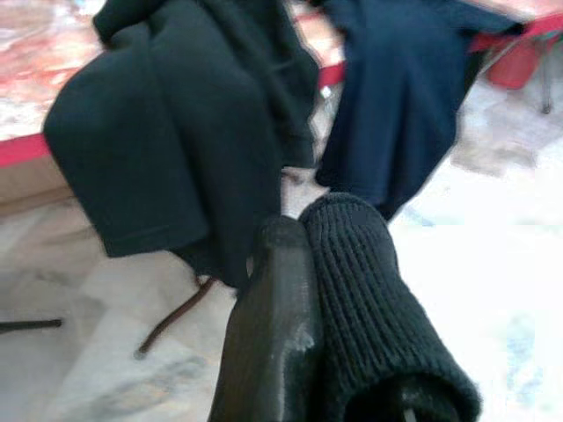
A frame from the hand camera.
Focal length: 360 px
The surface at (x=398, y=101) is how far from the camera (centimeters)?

29.6 centimeters

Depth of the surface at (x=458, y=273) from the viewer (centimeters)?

94.4 centimeters

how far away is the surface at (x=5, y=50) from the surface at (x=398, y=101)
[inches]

13.0 inches

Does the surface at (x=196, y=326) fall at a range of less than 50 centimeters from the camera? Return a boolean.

false

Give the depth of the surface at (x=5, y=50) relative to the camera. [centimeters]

29.6 centimeters

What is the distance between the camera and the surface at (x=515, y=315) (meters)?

0.858 meters

